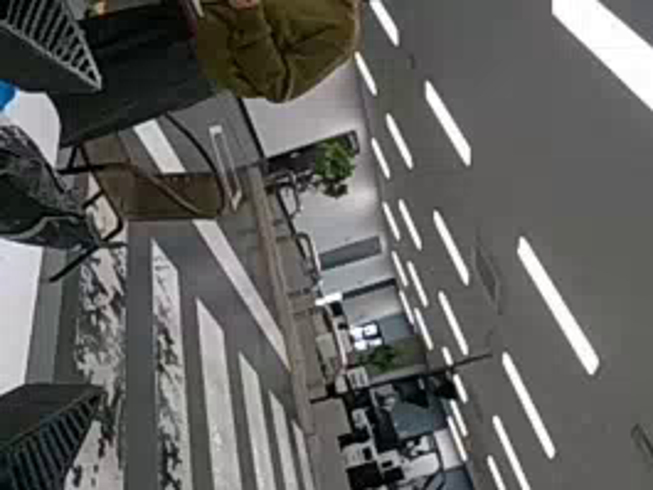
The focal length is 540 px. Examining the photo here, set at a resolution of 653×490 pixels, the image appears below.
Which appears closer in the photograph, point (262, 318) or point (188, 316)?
point (188, 316)

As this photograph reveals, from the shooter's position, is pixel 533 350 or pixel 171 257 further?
pixel 533 350

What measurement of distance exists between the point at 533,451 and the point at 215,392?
16.187 feet

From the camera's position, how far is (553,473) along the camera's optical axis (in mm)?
6351

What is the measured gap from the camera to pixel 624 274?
3392 millimetres

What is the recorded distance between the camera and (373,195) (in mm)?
9016

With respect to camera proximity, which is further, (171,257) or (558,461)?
(558,461)

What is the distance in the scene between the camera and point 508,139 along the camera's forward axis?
178.22 inches

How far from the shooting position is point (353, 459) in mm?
9127

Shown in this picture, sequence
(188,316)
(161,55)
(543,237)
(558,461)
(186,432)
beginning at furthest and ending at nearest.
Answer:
(558,461) > (543,237) > (188,316) > (186,432) > (161,55)

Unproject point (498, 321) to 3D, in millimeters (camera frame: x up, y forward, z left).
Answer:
(-926, 6648, -2082)

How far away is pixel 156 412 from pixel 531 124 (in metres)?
3.252

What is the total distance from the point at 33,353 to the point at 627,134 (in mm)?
3007

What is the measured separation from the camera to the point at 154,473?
2.418 metres

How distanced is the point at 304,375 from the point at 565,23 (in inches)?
216.37

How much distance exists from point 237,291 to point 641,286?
11.637 ft

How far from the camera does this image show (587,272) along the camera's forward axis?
3.867 m

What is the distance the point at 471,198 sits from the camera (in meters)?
6.010

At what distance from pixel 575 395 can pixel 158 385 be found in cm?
380.4

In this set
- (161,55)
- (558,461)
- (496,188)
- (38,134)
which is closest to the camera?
(38,134)

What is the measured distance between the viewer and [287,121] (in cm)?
911.7

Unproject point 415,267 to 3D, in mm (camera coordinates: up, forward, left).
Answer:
(-364, 8975, -1450)

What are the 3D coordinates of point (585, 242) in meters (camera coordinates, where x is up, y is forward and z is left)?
(0.019, 3.782, -1.773)
